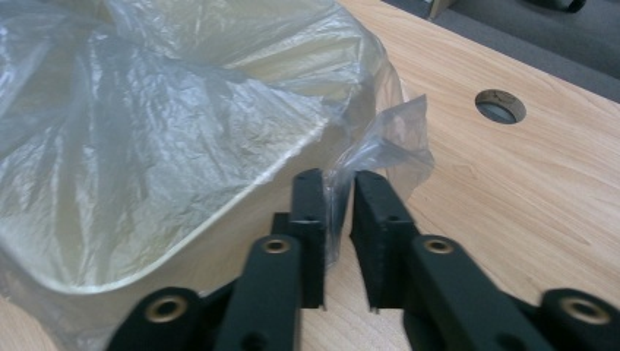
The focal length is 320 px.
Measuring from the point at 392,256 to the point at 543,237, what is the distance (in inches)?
9.30

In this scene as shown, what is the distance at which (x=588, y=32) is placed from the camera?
1374 millimetres

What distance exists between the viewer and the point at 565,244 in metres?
0.241

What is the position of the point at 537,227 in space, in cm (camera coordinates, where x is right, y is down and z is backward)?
(18.0, 4.1, -24.9)

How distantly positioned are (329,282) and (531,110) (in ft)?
0.889

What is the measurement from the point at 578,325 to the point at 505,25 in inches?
68.81

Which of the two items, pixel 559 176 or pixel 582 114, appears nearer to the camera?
pixel 559 176

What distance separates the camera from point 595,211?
25.7 cm

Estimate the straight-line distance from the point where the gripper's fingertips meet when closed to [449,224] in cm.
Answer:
17.4

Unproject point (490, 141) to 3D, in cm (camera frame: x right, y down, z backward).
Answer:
(17.1, -3.2, -29.8)

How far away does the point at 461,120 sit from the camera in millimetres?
312

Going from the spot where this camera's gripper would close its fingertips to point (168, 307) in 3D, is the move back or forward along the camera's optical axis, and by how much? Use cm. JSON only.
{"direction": "back", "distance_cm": 5.5}

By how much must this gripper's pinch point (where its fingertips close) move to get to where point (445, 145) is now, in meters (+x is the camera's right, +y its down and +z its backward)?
(0.117, -0.034, -0.182)

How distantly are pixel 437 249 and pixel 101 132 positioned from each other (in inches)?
8.18

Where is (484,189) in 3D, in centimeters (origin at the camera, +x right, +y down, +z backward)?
(14.9, 1.2, -26.8)

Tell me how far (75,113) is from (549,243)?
0.350 m

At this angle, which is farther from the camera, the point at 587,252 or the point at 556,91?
the point at 556,91

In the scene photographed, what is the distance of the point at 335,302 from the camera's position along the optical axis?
0.715 feet

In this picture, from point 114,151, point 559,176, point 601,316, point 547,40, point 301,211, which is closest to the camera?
point 601,316

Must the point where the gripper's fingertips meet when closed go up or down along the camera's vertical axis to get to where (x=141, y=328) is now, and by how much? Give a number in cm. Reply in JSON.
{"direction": "down", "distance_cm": 1.8}

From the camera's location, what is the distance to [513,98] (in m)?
0.330

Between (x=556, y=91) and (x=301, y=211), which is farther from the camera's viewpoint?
(x=556, y=91)

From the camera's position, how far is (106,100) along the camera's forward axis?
21.0cm

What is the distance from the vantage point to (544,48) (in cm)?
132.0

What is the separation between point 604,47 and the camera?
1.320m

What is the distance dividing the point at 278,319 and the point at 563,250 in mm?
274

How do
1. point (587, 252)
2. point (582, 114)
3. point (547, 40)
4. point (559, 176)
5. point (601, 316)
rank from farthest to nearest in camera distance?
point (547, 40) > point (582, 114) > point (559, 176) > point (587, 252) > point (601, 316)
